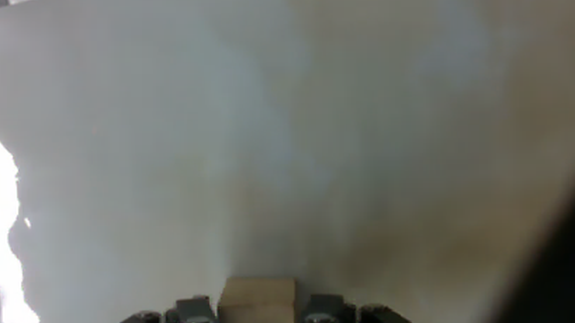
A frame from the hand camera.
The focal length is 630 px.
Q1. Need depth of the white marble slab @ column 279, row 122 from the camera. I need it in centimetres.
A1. 26.6

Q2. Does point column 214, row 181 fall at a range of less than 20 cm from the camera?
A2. Nope.

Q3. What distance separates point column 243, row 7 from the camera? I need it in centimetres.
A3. 25.8

